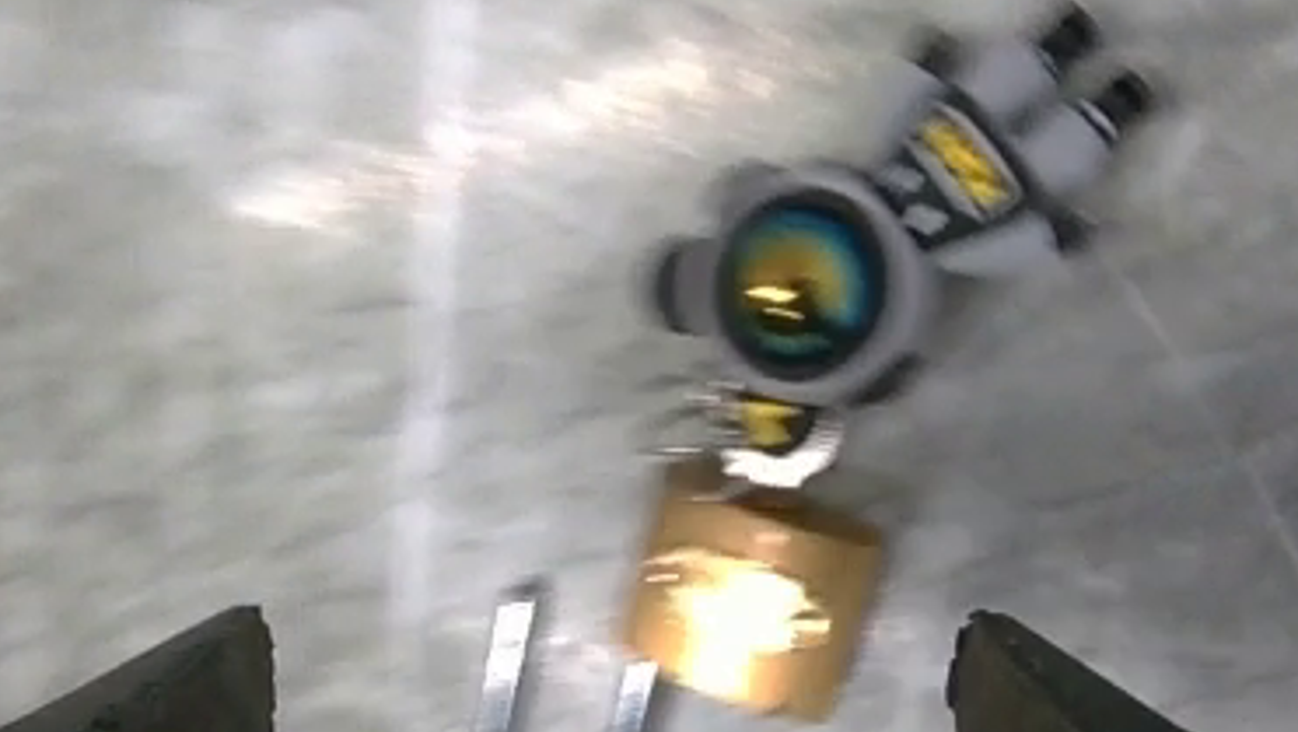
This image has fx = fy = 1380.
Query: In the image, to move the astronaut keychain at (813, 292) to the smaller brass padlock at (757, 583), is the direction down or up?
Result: Down.
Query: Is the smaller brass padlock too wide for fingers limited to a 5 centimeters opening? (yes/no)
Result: No.
